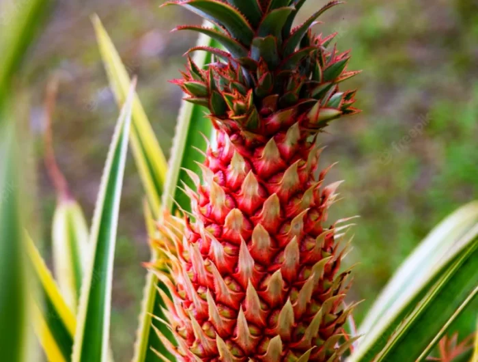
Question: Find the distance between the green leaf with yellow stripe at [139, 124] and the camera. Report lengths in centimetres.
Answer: ~51.1 centimetres.

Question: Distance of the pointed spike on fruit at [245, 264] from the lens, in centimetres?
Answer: ~39.2 centimetres.

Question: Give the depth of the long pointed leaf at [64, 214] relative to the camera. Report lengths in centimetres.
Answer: ~56.3 centimetres.

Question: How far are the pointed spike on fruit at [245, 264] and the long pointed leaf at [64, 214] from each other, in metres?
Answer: ~0.221 metres.

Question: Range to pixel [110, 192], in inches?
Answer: ~18.0 inches.

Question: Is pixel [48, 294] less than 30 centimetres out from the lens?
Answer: No.

